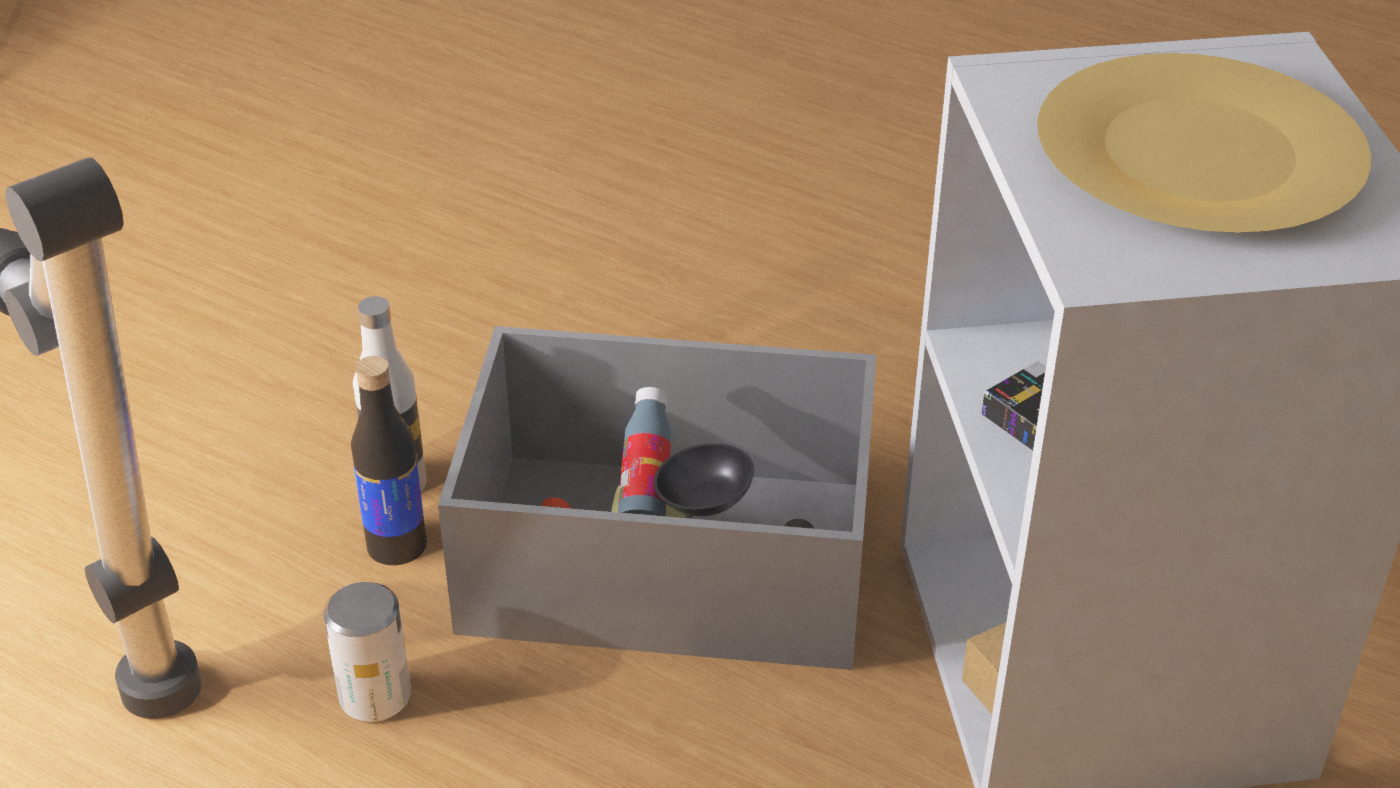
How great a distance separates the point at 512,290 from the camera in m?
2.237

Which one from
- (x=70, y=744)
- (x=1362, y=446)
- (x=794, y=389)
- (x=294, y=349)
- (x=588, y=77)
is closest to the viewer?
(x=1362, y=446)

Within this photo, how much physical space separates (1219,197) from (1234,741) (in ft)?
1.681

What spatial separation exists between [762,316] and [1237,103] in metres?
0.799

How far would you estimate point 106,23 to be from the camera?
2.708m

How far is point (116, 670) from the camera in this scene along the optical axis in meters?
1.748

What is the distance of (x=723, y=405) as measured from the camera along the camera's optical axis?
1.933m

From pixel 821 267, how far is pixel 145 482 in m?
0.810

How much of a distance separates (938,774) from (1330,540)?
41.3 cm

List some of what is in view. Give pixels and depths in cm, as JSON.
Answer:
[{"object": "bowl", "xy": [704, 479], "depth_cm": 181.3}, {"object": "can", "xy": [368, 651], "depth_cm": 167.9}]

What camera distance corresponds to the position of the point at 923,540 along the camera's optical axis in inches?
74.65

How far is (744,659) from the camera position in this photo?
1801mm

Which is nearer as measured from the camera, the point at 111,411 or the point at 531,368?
the point at 111,411

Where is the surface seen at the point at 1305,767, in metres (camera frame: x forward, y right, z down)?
(1.685, 0.532, 0.328)

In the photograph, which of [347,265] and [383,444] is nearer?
[383,444]

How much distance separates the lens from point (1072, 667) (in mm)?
1552

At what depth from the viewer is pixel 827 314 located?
2.205 m

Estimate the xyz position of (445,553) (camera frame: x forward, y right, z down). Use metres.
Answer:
(1.755, -0.233, 0.146)
